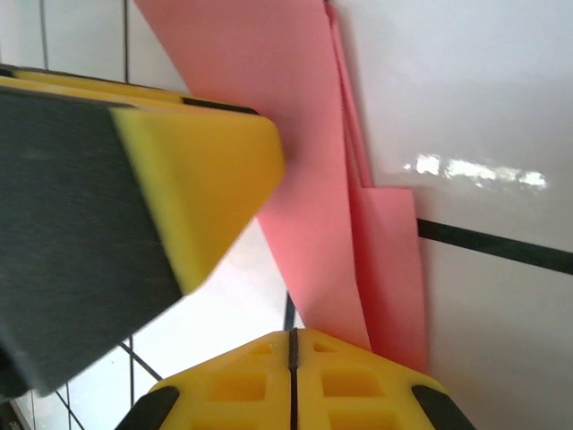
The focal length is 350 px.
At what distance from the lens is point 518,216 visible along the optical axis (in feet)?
0.22

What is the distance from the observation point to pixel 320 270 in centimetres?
9.4

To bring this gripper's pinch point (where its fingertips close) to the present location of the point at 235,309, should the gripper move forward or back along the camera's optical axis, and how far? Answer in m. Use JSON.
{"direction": "forward", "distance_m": 0.030}

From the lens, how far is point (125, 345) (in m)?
0.19

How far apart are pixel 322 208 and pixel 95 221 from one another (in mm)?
53

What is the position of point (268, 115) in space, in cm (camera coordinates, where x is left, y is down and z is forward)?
(0.5, -2.9, 10.0)

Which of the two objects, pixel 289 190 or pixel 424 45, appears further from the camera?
pixel 289 190

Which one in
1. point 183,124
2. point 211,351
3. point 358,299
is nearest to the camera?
point 183,124

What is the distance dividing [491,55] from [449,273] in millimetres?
44

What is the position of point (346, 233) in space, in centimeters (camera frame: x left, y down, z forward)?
(-1.5, 0.4, 8.7)

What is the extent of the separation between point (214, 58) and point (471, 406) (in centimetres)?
11.3

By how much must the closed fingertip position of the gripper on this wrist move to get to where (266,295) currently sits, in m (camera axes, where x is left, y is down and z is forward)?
(0.008, -0.010, 0.020)

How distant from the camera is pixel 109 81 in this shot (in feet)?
0.34

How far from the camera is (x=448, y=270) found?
0.07 metres

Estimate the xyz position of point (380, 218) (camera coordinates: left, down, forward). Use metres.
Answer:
(-0.022, 0.000, 0.081)

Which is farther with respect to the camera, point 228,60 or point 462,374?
point 228,60

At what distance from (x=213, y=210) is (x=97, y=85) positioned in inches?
2.07

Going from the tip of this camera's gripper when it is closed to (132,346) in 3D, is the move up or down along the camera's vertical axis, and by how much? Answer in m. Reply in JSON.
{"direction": "down", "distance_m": 0.031}

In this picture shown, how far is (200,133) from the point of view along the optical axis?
0.209 ft

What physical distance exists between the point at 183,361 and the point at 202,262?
0.10 meters

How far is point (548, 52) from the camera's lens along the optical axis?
6.0 cm

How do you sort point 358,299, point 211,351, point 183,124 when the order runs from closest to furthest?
point 183,124
point 358,299
point 211,351

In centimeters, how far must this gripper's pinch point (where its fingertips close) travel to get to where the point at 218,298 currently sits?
4.5

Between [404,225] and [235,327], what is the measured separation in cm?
7.4

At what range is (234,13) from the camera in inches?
3.94

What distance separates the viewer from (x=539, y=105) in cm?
6.2

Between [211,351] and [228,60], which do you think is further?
[211,351]
